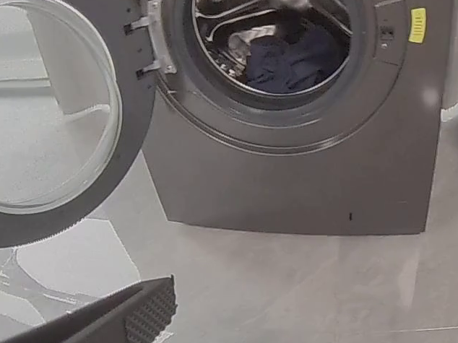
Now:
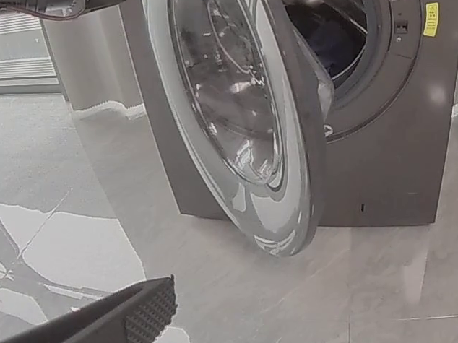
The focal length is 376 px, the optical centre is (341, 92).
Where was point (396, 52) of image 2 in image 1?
[382, 58]
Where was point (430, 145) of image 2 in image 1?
[419, 152]
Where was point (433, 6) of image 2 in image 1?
[419, 11]
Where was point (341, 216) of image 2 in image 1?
[329, 224]
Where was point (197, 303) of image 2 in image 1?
[183, 312]
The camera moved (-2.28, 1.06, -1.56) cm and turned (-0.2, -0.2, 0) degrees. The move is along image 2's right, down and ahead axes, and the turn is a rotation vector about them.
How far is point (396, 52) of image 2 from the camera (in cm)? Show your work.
In image 1: (382, 58)
Lens distortion: small
With the camera's turn undone = (382, 58) rotated by (0.2, 0.2, 0) degrees = (383, 57)
Shift in x = 383 - 396 = -13 px
Pixels from centre = 383 - 341 = 42 px
Depth = (focal length * move right - pixels from centre * move ahead) / shift = (376 * (-2.28) - 42 * (-1.56)) / (-13) = (-857.28 - (-65.52)) / (-13) = -791.76 / (-13) = 60.9 cm
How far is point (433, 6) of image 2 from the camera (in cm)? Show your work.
In image 1: (419, 11)
Lens distortion: small
With the camera's turn undone = (419, 11) rotated by (0.2, 0.2, 0) degrees = (420, 10)
Shift in x = 420 - 433 = -13 px
Pixels from centre = 420 - 341 = 79 px
Depth = (focal length * move right - pixels from centre * move ahead) / shift = (376 * (-2.28) - 79 * (-1.56)) / (-13) = (-857.28 - (-123.24)) / (-13) = -734.04 / (-13) = 56.5 cm
